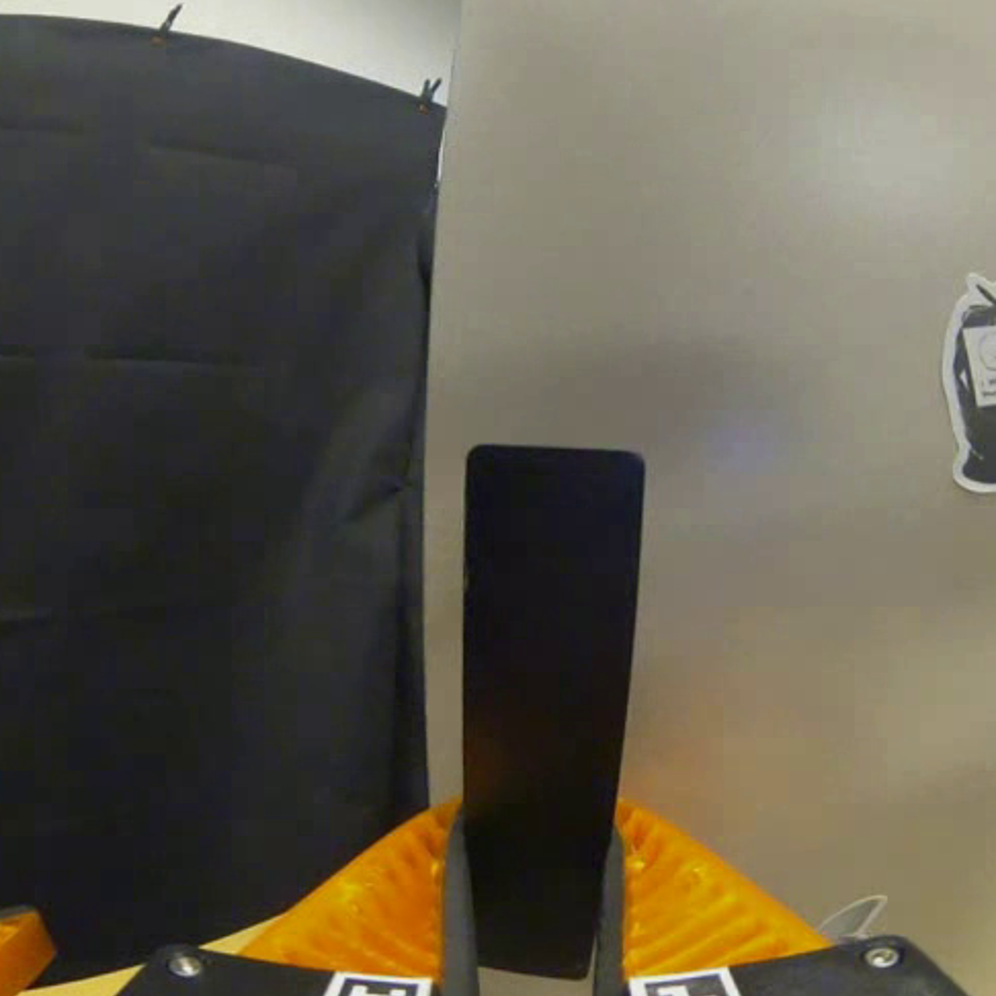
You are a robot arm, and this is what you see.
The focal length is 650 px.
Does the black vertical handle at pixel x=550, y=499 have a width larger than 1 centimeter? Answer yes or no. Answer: Yes
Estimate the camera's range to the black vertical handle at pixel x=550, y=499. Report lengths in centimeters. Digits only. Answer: 11.1
